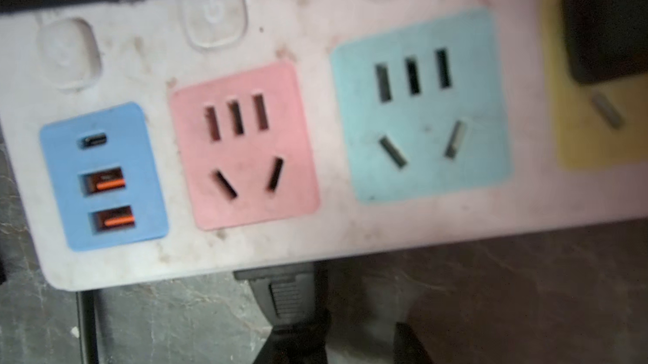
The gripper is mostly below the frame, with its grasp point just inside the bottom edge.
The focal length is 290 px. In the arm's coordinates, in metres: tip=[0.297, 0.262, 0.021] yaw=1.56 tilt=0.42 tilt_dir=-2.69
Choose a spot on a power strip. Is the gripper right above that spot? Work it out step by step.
Power strip: pixel (341, 107)
Going straight down, the gripper lands at: (350, 327)
Error right in the picture ≈ 0.003 m
Error up in the picture ≈ 0.068 m
Picture right, in the arm's axes = (cos(yaw), sin(yaw)) = (cos(1.56), sin(1.56)) = (0.011, 1.000)
Picture up, in the arm's axes = (-sin(yaw), cos(yaw)) = (-1.000, 0.011)
Move = error right * picture right + error up * picture up = 0.003 * (0.011, 1.000) + 0.068 * (-1.000, 0.011) = (-0.068, 0.004) m
Goal = tip + move = (0.297, 0.262) + (-0.068, 0.004) = (0.229, 0.266) m
Distance to move = sqrt((-0.068)^2 + 0.004^2) = 0.068 m
Lined up (within 0.02 m)? 0.068 >= 0.02, so no
